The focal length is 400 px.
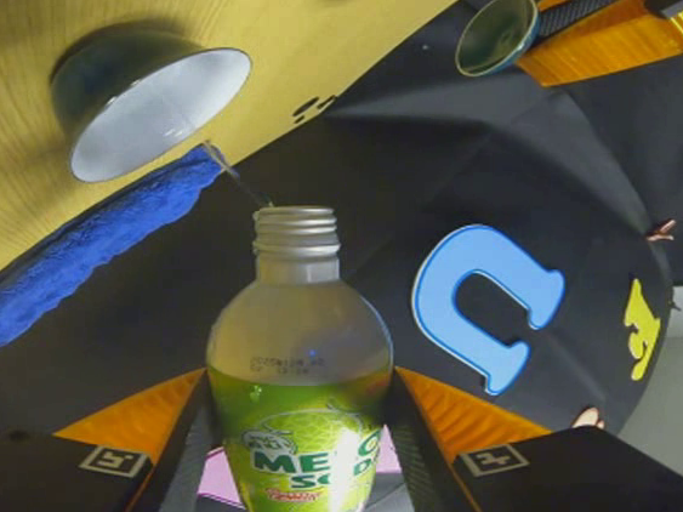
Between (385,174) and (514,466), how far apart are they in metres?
0.546

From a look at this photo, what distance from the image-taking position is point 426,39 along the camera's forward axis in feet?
1.626

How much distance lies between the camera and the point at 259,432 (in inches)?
4.21

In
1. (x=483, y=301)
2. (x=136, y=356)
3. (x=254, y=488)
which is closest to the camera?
(x=254, y=488)

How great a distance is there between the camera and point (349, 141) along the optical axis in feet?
1.873

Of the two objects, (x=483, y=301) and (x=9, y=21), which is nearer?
(x=9, y=21)

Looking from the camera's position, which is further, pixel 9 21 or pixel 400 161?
pixel 400 161

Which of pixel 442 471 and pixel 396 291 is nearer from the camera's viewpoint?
pixel 442 471

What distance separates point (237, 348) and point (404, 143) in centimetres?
52.7

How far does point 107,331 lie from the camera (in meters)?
0.398

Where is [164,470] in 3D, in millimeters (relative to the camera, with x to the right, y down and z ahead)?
(-39, 59, 71)

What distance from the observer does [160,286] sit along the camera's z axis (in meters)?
0.445

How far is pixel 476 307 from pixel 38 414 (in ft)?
2.052

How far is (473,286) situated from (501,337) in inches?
4.25

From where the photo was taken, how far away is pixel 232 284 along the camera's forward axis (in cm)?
47.9

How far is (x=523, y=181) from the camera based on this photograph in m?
0.619

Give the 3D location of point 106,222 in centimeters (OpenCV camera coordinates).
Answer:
(-20.0, -3.0, 28.5)

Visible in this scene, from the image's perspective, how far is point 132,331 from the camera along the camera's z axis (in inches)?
16.13

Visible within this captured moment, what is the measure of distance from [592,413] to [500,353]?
0.301m

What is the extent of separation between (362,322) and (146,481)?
79 millimetres

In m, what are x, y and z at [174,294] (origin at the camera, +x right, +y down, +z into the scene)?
(-0.207, 0.057, 0.448)

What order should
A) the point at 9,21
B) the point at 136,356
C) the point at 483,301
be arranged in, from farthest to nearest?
the point at 483,301 > the point at 136,356 > the point at 9,21

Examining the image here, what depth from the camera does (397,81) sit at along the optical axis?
0.532 m
